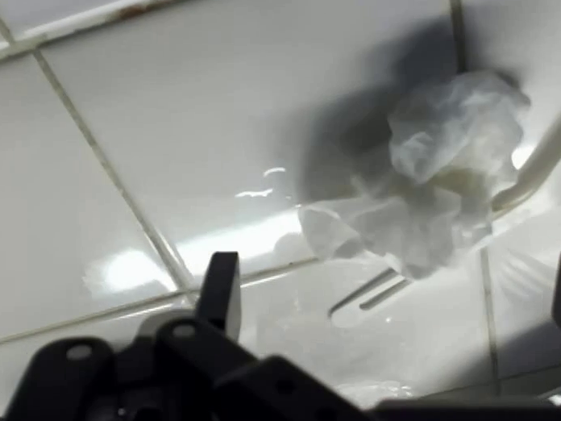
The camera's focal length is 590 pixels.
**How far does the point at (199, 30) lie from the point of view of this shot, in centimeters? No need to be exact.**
16 cm.

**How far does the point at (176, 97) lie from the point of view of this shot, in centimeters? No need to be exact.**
17 cm.

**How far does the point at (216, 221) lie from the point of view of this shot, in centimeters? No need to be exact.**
20 cm.

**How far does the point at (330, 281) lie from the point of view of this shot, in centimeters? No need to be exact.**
23 cm.

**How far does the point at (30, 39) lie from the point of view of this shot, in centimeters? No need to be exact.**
16 cm.

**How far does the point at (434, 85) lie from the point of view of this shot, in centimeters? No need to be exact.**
17 cm.

